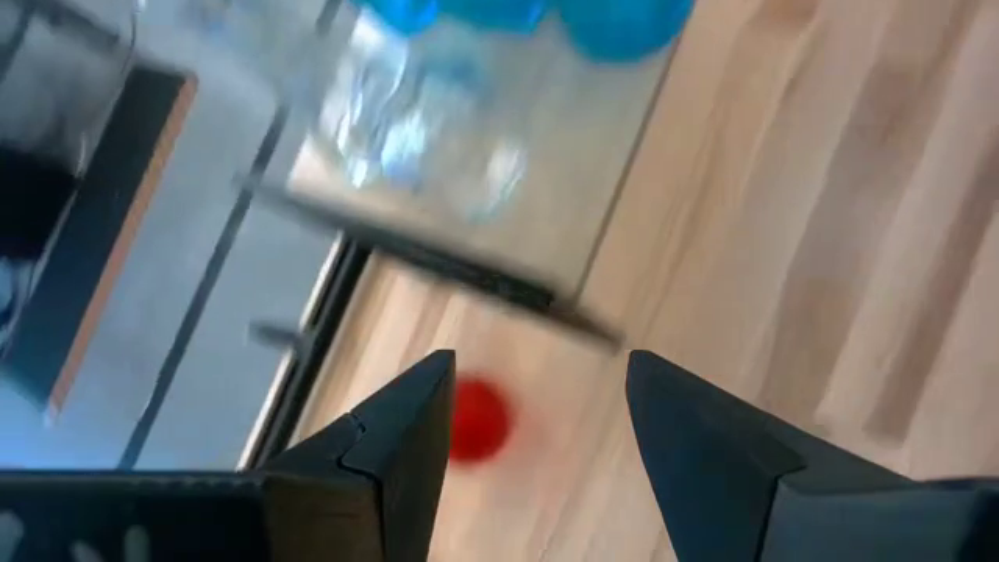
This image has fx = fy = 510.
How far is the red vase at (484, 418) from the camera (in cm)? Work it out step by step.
Physical size ≈ 6.2 cm
Endpoints: (479, 463), (489, 379)
Size in the image = √((489 - 479)² + (463 - 379)²) = 85 px
Distance from the camera = focal length · physical size / size in the image = 510 · 6.2 / 85 = 37.2 cm
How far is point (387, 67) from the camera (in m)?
0.295
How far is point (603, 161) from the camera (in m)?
0.232
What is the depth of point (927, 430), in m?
0.282
